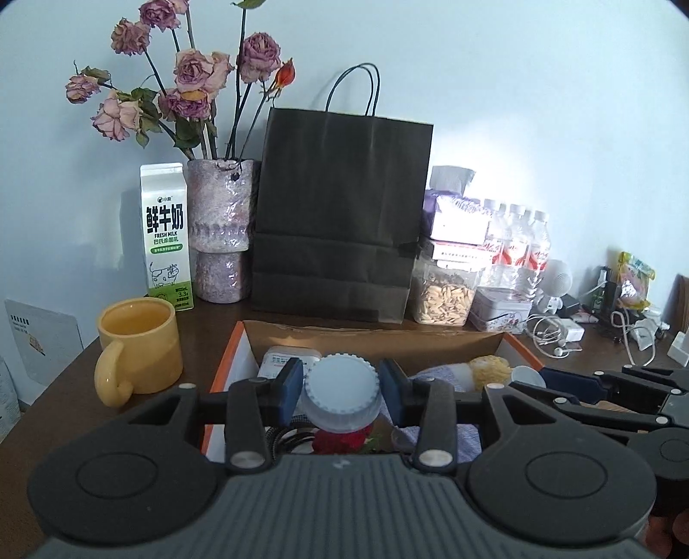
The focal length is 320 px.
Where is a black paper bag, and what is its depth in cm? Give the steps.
Pixel: (340, 215)
Edge pixels: (257, 207), (420, 224)
Span in the image = sqrt((420 - 257)^2 + (224 - 207)^2) = 164 px
Actual span: about 25.2 cm
Distance from the camera = focal length * actual span / span in the image = 320 * 25.2 / 164 = 49.2 cm
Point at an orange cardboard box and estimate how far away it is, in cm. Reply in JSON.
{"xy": [370, 333], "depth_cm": 35.2}
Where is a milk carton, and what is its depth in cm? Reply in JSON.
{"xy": [166, 237], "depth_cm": 42.5}
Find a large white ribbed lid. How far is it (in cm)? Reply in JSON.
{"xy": [340, 381], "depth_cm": 13.3}
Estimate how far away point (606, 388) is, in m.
0.141
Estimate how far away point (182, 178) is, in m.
0.423
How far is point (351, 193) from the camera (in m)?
0.472
